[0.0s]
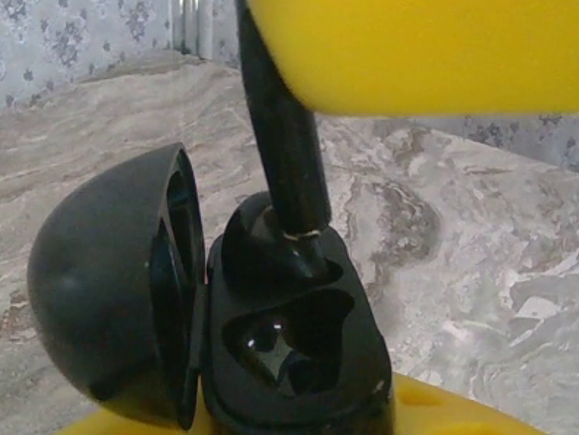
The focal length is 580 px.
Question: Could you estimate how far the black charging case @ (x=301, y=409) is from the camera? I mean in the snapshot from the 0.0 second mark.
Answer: The black charging case @ (x=301, y=409) sits about 2.2 in away.

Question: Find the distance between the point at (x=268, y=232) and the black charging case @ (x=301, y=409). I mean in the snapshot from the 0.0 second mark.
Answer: It's about 1.1 in.

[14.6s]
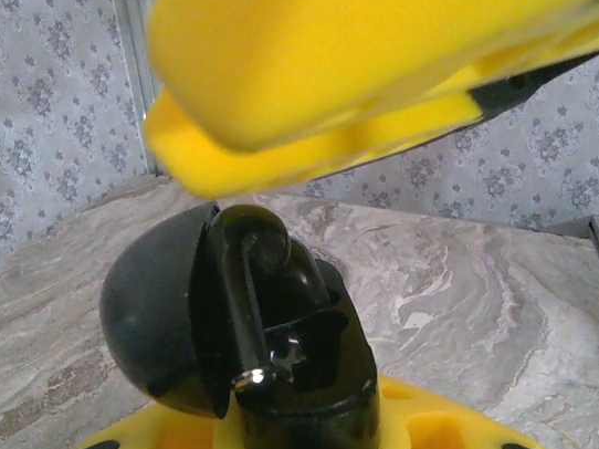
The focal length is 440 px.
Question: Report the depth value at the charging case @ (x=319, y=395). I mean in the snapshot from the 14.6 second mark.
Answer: Roughly 2.1 in.

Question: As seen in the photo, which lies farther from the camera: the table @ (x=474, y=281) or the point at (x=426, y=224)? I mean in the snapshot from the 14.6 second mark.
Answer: the point at (x=426, y=224)

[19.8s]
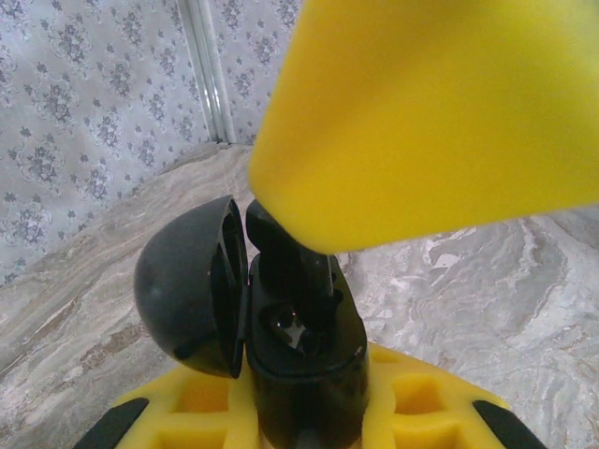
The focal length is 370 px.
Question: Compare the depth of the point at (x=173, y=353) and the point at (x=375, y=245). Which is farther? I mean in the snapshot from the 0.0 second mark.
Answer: I'd go with the point at (x=375, y=245).

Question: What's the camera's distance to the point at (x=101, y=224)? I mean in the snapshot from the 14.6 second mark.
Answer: Its depth is about 24.3 in.

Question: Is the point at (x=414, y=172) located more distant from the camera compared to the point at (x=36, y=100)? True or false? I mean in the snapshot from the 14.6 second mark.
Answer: true

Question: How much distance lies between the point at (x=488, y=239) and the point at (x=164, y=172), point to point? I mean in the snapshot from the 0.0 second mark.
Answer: roughly 16.7 in

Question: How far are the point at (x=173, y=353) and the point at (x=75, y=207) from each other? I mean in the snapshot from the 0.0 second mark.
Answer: About 0.8 in, straight-line.

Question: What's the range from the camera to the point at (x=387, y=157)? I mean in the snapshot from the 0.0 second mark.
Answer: Approximately 21.7 in.

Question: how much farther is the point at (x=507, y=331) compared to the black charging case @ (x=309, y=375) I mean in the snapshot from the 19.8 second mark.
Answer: The point at (x=507, y=331) is farther by 11.5 in.

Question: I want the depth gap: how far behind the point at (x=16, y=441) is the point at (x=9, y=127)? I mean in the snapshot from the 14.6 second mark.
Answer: About 9.1 in.

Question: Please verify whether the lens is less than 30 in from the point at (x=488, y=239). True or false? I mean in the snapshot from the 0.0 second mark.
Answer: true

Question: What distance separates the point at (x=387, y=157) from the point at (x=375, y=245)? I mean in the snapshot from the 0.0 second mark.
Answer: About 5.5 in, straight-line.

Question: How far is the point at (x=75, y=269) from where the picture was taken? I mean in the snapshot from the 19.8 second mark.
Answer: Approximately 18.4 in.

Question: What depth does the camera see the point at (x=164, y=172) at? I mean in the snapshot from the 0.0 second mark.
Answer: I'd estimate 2.9 in.

